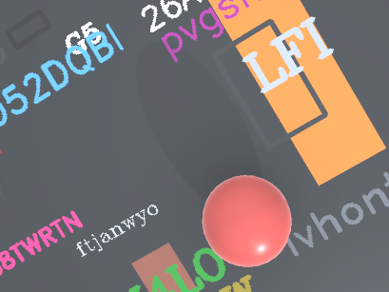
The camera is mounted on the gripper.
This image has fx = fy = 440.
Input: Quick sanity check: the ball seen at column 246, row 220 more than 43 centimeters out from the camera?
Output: no
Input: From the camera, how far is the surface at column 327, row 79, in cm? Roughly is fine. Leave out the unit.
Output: 20
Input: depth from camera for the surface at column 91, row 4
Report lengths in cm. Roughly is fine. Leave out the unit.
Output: 21
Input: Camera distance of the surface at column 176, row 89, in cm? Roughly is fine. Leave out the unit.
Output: 21
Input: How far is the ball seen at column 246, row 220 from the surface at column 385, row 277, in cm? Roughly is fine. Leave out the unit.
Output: 9
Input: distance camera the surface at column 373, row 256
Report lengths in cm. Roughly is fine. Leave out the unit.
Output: 22
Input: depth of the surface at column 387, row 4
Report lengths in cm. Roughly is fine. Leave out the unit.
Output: 19
